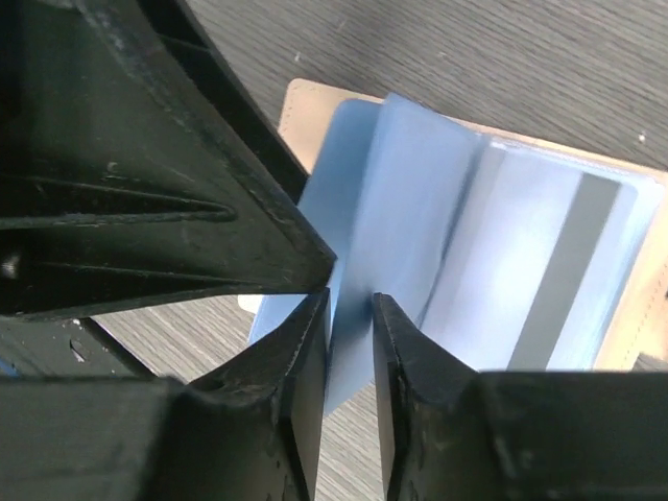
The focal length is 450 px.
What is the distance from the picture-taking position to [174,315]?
23.3 cm

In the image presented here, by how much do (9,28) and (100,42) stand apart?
0.043 ft

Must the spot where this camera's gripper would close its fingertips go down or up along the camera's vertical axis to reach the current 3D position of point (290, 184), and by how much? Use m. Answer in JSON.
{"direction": "up", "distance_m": 0.038}

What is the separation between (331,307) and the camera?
132mm

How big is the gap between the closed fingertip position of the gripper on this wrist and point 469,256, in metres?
0.056

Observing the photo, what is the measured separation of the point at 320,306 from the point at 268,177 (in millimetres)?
38

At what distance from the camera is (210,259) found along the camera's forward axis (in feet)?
0.367

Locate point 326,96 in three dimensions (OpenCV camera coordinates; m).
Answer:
(-0.003, -0.065, 0.190)

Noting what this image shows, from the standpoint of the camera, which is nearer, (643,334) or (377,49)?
(643,334)

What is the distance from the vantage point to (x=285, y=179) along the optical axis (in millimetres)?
139

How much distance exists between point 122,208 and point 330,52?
4.94 inches

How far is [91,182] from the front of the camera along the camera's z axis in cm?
9.4

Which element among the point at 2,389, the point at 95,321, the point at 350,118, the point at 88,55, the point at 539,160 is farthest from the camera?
the point at 95,321

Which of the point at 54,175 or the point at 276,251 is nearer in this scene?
the point at 54,175

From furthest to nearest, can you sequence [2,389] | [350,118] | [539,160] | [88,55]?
[539,160] > [350,118] > [88,55] > [2,389]

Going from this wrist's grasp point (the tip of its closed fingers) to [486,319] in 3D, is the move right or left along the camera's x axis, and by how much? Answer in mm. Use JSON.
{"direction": "right", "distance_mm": 56}

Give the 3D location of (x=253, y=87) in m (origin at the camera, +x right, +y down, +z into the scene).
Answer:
(-0.036, -0.072, 0.202)

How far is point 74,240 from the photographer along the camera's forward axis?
0.332ft

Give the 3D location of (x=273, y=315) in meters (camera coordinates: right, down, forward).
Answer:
(-0.019, 0.020, 0.142)

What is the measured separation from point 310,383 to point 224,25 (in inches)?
6.66

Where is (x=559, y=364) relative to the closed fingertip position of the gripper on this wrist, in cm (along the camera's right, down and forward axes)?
(8.1, 2.6, 1.7)

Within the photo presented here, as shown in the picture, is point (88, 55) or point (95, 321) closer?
point (88, 55)

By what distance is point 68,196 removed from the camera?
0.092m

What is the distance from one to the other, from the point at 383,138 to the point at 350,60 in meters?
0.076

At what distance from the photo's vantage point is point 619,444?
0.099 ft

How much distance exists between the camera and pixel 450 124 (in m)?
0.151

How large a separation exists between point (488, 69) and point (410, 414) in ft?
0.463
